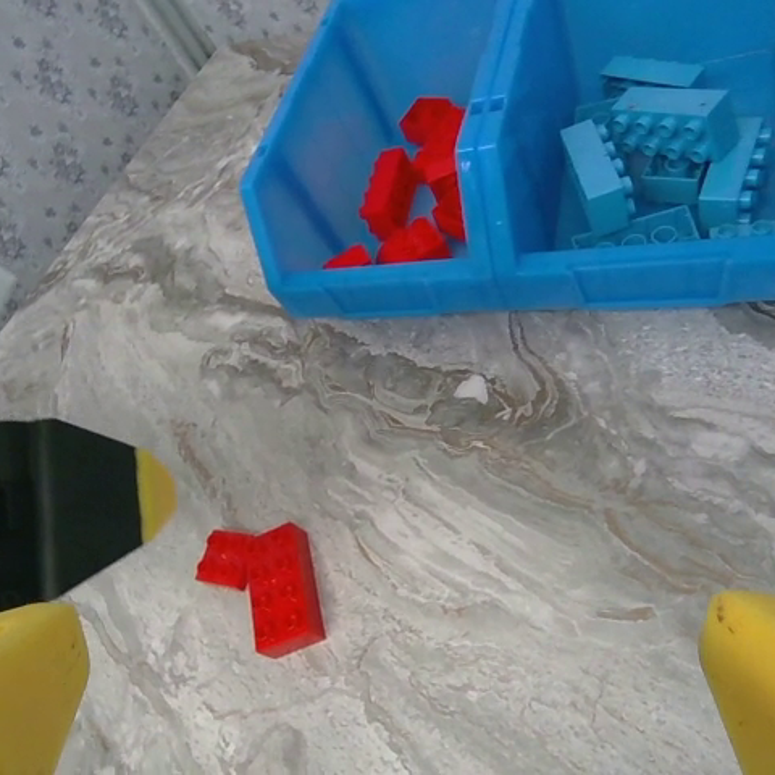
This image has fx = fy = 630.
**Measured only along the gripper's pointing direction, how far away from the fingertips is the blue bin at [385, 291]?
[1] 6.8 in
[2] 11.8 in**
2

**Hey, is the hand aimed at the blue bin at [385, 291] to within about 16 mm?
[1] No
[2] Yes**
1

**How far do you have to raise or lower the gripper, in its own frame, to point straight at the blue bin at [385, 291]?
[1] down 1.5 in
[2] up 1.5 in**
1

